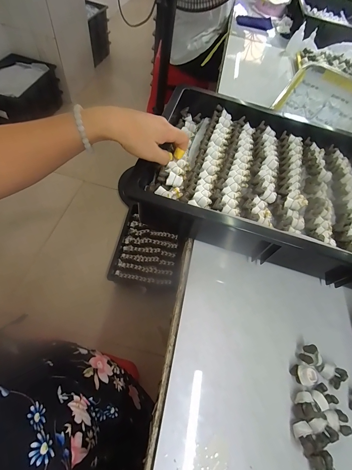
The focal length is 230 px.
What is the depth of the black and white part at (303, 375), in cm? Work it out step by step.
Endpoints: (290, 374), (317, 374)
Actual size ≈ 3.5 cm
Apparent size = 317 - 290 = 27 px
Distance from the camera = focal length · actual size / apparent size = 230 · 3.5 / 27 = 29.8 cm
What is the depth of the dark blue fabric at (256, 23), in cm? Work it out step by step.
Endpoints: (236, 21), (272, 24)
Actual size ≈ 16.0 cm
Apparent size = √((272 - 236)² + (24 - 21)²) = 36 px
Distance from the camera = focal length · actual size / apparent size = 230 · 16.0 / 36 = 102.2 cm
